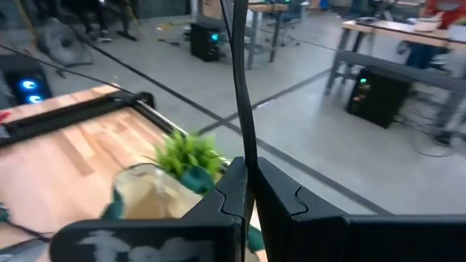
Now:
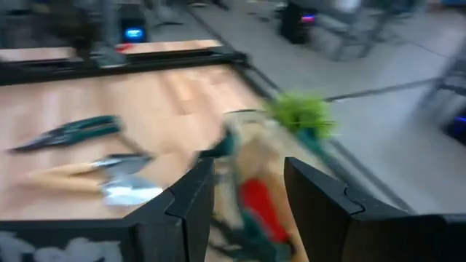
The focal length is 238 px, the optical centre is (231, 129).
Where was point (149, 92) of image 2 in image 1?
[44, 160]
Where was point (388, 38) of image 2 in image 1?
[287, 42]
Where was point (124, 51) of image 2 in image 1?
[4, 120]
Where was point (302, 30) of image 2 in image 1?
[213, 48]
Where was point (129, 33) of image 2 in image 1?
[24, 85]
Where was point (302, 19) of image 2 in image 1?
[210, 38]
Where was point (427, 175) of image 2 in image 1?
[343, 152]
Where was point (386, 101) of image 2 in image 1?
[299, 96]
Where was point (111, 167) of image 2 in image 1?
out of view
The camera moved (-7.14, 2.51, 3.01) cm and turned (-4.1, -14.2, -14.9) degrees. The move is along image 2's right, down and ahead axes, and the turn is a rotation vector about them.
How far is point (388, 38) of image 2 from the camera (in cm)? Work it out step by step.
Match in image 1: (287, 42)
Lens distortion: small
Without the rotation = (287, 42) rotated by (4.1, 14.2, 14.9) degrees = (384, 40)
Disparity in x = 384 - 388 = -4 px, too small to triangulate
Depth ≈ 399.7 cm
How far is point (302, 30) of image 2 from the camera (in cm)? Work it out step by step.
Match in image 1: (213, 48)
Lens distortion: small
Without the rotation = (213, 48) rotated by (4.1, 14.2, 14.9) degrees = (297, 32)
Disparity in x = 297 - 302 = -5 px, too small to triangulate
Depth ≈ 317.9 cm
